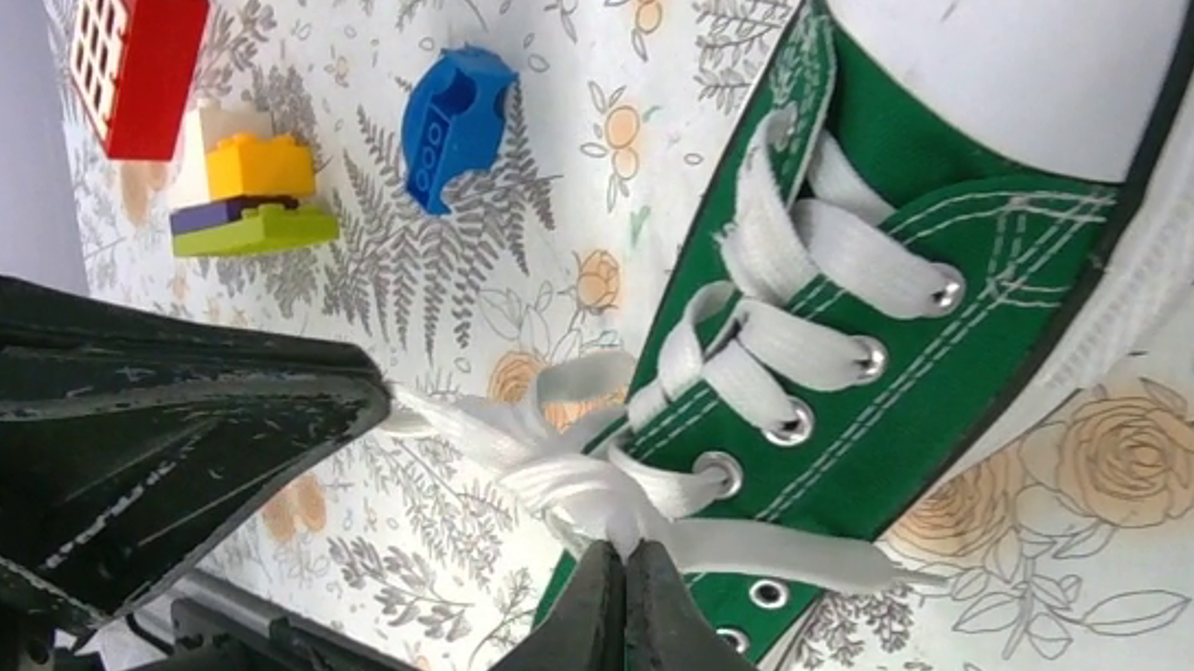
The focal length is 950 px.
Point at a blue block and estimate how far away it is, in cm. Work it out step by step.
Position in the image: (452, 128)
Opposite edges: (426, 211), (477, 48)
Apparent span = √((477 − 426)² + (211 − 48)²) = 171 px
Actual span ≈ 5.2 cm
Distance = focal length × actual span ÷ apparent span = 950 × 5.2 ÷ 171 = 28.9 cm
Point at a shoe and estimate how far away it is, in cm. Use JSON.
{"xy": [1002, 145], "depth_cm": 14.8}
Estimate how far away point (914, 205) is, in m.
0.153
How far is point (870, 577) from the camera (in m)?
0.191
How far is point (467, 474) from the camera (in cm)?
34.7
